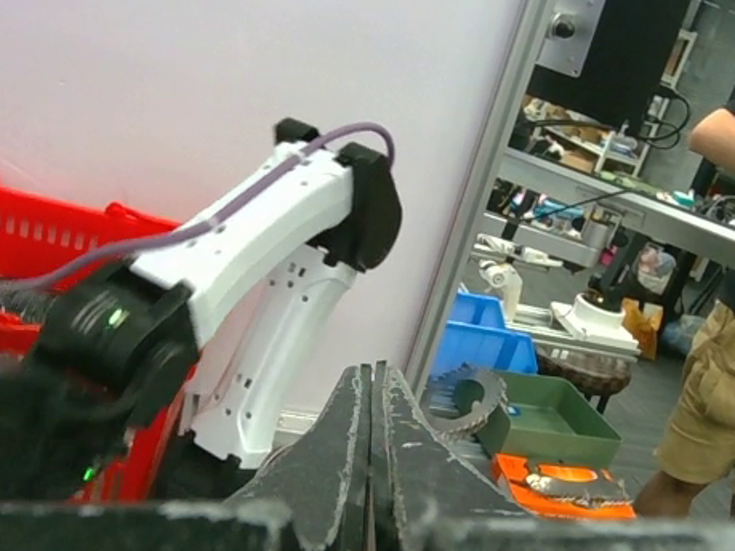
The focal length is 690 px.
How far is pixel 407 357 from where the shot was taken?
0.957 m

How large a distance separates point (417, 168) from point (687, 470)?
0.964m

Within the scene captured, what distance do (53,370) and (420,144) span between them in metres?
0.575

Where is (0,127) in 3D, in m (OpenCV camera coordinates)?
(-0.411, -0.166, 0.783)

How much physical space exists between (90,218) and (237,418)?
0.362 m

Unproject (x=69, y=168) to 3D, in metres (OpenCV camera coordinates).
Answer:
(-0.345, -0.123, 0.809)

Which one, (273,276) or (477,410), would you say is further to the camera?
(477,410)

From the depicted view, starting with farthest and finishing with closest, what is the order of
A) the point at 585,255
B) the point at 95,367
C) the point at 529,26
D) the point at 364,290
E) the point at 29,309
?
the point at 585,255 > the point at 364,290 > the point at 529,26 > the point at 29,309 > the point at 95,367

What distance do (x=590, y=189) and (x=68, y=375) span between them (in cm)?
75.3

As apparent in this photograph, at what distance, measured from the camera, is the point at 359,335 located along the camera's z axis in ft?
3.061

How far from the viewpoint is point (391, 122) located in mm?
840

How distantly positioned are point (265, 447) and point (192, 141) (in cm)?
39.4

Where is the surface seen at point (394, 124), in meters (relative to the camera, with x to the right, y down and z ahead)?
(0.033, -0.183, 0.842)

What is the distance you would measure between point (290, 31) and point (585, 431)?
2.375 ft

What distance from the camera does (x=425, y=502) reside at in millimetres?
77

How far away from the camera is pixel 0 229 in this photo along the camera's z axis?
80.3 cm

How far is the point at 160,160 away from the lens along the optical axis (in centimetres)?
81.9

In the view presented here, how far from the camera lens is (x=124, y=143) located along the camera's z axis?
2.645 feet

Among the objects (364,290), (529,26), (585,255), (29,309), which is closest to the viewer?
(29,309)

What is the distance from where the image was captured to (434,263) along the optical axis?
2.990ft

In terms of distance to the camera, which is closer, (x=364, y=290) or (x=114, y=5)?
(x=114, y=5)

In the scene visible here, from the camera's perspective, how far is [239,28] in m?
0.777

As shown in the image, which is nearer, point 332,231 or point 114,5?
point 332,231
